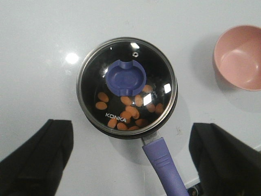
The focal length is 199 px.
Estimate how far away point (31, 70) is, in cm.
45.8
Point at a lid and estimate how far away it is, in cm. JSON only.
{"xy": [126, 84], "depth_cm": 30.5}
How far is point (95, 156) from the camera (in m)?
0.406
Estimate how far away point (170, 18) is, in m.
0.484
